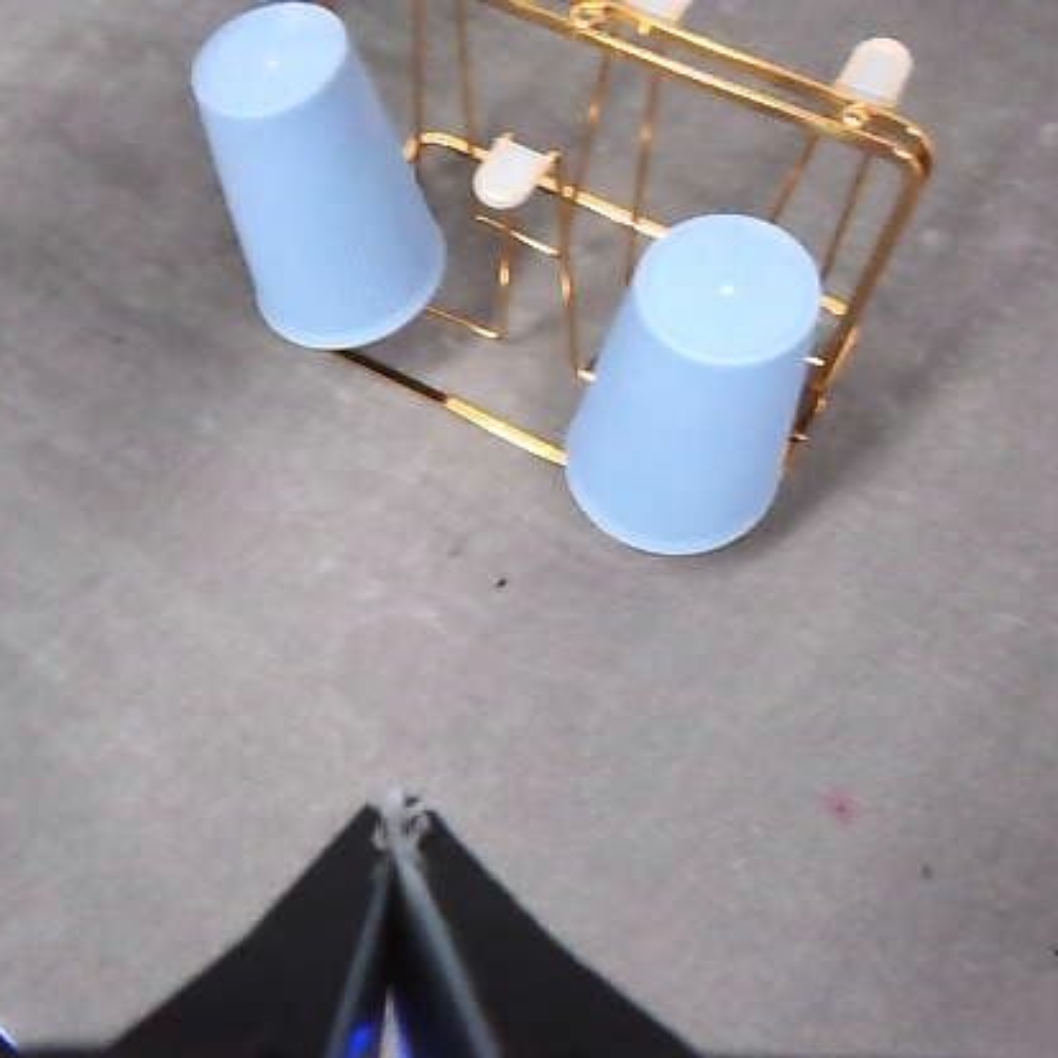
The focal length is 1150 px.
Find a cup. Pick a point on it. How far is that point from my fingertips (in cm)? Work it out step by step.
Where the fingertips would meet: pixel (415, 886), depth: about 12.3 cm
Cup: pixel (330, 218), depth: about 41.5 cm
Ahead = object depth - fingertip depth = 41.5 - 12.3 = 29.2 cm
Right of the fingertips: about -2.8 cm
Down from the fingertips: about -17.0 cm
Distance = sqrt(ahead^2 + right^2 + down^2) = sqrt(29.2^2 + (-2.8)^2 + (-17.0)^2) = 33.9 cm
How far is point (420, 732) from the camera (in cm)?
46.3
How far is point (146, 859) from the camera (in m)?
0.451
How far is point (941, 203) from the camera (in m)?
0.532
